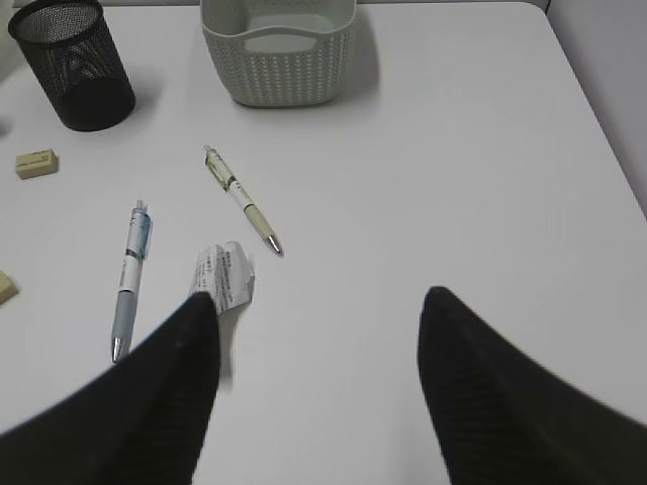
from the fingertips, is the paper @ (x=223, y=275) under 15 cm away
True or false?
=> False.
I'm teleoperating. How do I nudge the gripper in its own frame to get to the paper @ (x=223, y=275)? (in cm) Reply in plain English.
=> The fingertips will meet the paper @ (x=223, y=275) after a gripper-frame move of 6.6 cm to the left, 10.9 cm down and 21.4 cm forward.
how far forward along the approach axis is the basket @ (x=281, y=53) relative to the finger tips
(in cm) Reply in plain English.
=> The gripper's remaining advance to be level with the basket @ (x=281, y=53) is 36.9 cm.
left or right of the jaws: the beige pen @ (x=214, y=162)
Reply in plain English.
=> With the gripper as reference, the beige pen @ (x=214, y=162) sits to the left.
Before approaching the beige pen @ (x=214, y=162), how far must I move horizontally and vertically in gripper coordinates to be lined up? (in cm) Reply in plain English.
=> In gripper coordinates, pointing the fingers straight at the beige pen @ (x=214, y=162) calls for a shift of 9.1 cm to the left and 6.4 cm down.
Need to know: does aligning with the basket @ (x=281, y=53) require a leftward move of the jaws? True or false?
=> True.
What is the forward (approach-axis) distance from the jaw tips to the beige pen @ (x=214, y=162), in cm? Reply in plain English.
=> Only counting the approach direction, the beige pen @ (x=214, y=162) is forward of the fingertip plane by 34.4 cm.
